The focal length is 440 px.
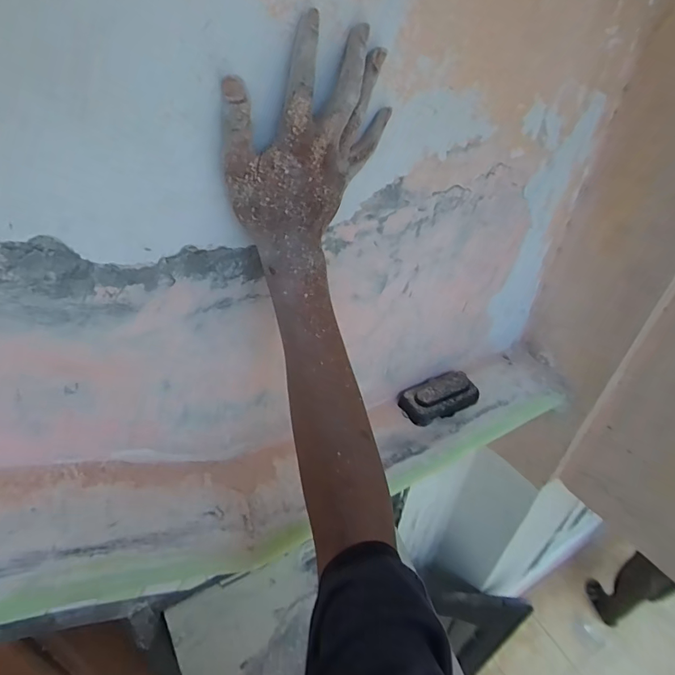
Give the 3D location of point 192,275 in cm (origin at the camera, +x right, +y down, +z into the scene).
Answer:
(-11.2, -4.8, 34.3)

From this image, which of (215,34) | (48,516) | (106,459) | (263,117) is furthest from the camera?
(106,459)

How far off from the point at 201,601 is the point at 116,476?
342 millimetres

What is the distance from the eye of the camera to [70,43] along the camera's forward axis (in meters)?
0.23

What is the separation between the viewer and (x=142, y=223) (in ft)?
0.99

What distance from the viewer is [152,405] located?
15.61 inches

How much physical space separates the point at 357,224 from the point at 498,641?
1.06 m

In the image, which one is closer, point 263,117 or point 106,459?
point 263,117

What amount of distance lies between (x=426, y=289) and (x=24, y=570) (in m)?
0.42

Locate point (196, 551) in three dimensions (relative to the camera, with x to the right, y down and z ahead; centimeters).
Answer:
(-12.4, 18.7, 39.0)

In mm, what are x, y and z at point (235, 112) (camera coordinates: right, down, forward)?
(-64, -141, 277)

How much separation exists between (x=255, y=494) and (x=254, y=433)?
0.06 m

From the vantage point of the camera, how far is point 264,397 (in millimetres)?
461

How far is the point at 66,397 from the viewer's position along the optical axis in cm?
34.7

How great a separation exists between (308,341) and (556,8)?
342 millimetres

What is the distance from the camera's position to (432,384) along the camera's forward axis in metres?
0.58

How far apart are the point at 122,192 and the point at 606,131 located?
0.49m

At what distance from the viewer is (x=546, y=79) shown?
0.41 m

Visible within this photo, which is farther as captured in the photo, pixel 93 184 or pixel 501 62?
pixel 501 62

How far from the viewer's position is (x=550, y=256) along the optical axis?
1.914 feet

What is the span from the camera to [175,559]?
37.2 centimetres

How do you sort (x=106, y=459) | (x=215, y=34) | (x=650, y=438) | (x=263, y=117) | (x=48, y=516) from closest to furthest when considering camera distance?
(x=215, y=34), (x=263, y=117), (x=48, y=516), (x=106, y=459), (x=650, y=438)
